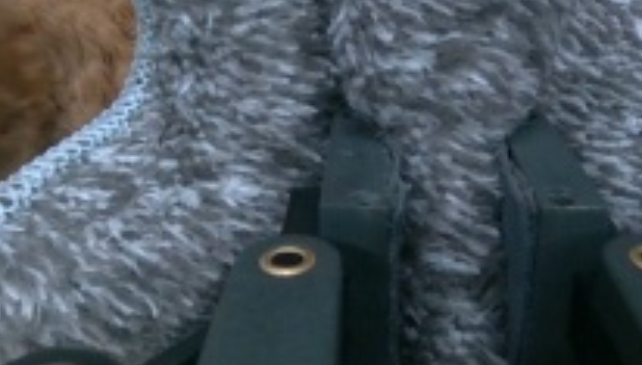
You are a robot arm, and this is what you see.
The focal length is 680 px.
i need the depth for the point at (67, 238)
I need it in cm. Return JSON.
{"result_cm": 9.8}
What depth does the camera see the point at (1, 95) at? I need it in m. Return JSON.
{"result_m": 0.131}
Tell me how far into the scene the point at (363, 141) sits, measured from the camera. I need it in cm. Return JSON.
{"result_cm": 8.9}
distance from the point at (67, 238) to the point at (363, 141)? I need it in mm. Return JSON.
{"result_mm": 43}
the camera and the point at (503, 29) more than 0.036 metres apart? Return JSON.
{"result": true}
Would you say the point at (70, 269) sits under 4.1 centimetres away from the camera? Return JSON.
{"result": false}
